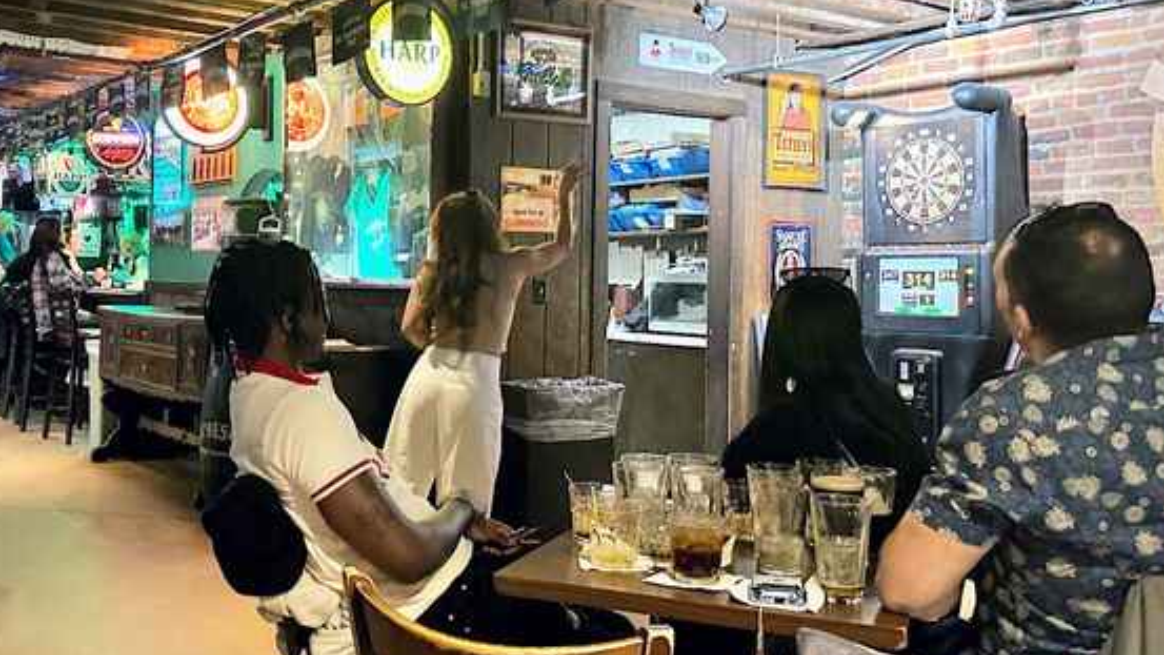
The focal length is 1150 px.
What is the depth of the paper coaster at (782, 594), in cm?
216.0
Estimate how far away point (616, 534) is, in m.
2.426
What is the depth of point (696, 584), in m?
2.223
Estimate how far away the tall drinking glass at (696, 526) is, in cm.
225.0
